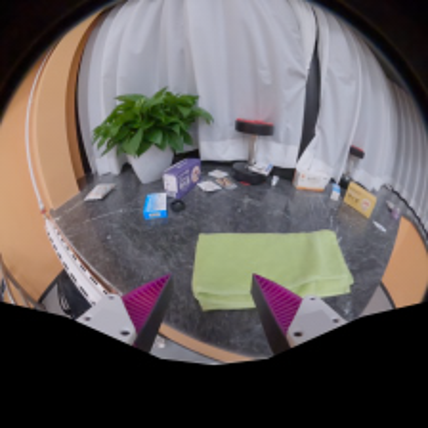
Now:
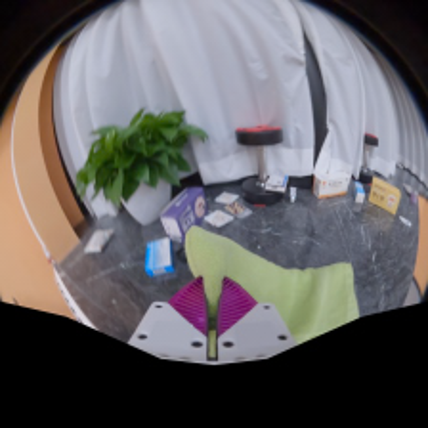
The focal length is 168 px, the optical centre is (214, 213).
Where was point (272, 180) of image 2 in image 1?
[258, 165]
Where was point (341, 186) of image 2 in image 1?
[318, 182]
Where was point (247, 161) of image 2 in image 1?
[240, 147]
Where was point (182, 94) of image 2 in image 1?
[200, 83]
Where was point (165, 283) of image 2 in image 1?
[158, 225]
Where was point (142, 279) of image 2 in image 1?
[138, 221]
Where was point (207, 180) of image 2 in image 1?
[204, 156]
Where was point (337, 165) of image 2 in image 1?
[318, 165]
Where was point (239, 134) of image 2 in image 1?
[239, 123]
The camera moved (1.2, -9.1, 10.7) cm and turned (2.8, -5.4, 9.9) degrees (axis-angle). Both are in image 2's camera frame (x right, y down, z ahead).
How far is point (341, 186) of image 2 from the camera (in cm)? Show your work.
Match in image 1: (318, 182)
Lens distortion: too large to triangulate
Estimated depth ≈ 52.9 cm
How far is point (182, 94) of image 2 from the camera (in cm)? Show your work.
Match in image 1: (200, 83)
Lens distortion: too large to triangulate
Estimated depth ≈ 42.9 cm
